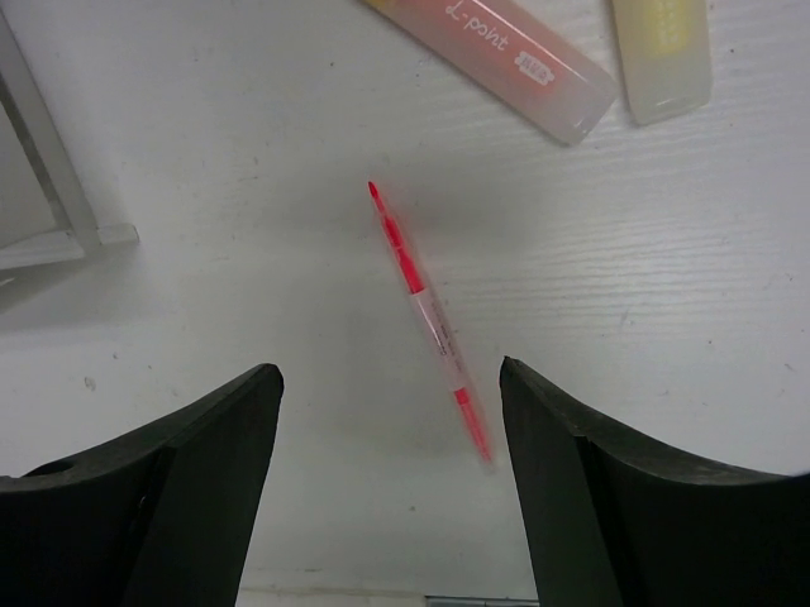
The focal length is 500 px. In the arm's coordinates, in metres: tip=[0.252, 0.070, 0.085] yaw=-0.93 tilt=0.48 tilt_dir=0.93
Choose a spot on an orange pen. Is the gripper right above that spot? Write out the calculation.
Orange pen: pixel (423, 297)
Going straight down, the gripper lands at: (415, 296)
Error right in the picture ≈ 0.004 m
Error up in the picture ≈ 0.000 m
Picture right, in the arm's axes = (cos(yaw), sin(yaw)) = (cos(-0.93), sin(-0.93)) = (0.598, -0.802)
Picture up, in the arm's axes = (-sin(yaw), cos(yaw)) = (0.802, 0.598)
Move = error right × picture right + error up × picture up = 0.004 × (0.598, -0.802) + 0.000 × (0.802, 0.598) = (0.002, -0.003) m
Target = tip + move = (0.252, 0.070) + (0.002, -0.003) = (0.254, 0.067) m
Distance to move = √(0.002² + (-0.003)²) = 0.004 m
Lined up (within 0.02 m)? 0.004 < 0.02, so yes
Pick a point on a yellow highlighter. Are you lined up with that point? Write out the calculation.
Yellow highlighter: pixel (662, 32)
Going straight down, the gripper lands at: (415, 296)
Error right in the picture ≈ 0.076 m
Error up in the picture ≈ 0.092 m
Picture right, in the arm's axes = (cos(yaw), sin(yaw)) = (cos(-0.93), sin(-0.93)) = (0.598, -0.802)
Picture up, in the arm's axes = (-sin(yaw), cos(yaw)) = (0.802, 0.598)
Move = error right × picture right + error up × picture up = 0.076 × (0.598, -0.802) + 0.092 × (0.802, 0.598) = (0.119, -0.006) m
Target = tip + move = (0.252, 0.070) + (0.119, -0.006) = (0.371, 0.064) m
Distance to move = √(0.119² + (-0.006)²) = 0.119 m
Lined up (within 0.02 m)? 0.119 ≥ 0.02, so no
